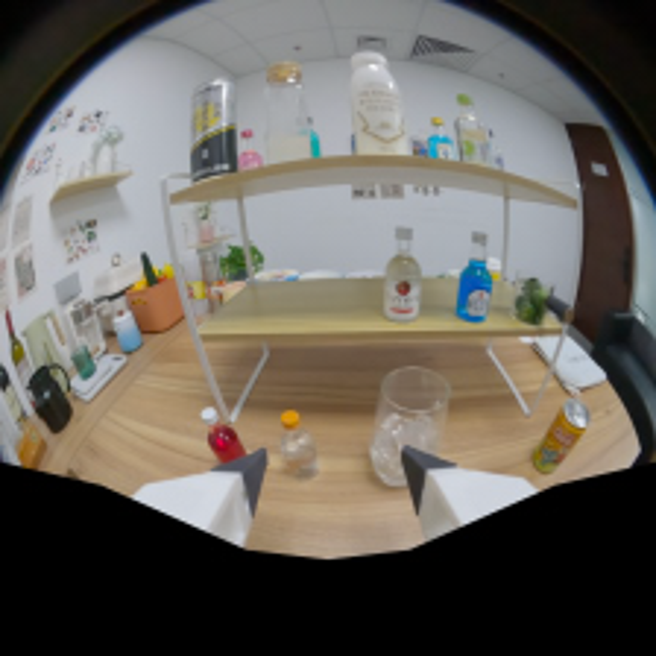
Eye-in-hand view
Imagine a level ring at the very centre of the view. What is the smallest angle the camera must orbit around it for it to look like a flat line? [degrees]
27
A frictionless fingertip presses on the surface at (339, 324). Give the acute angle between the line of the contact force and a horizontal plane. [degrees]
90
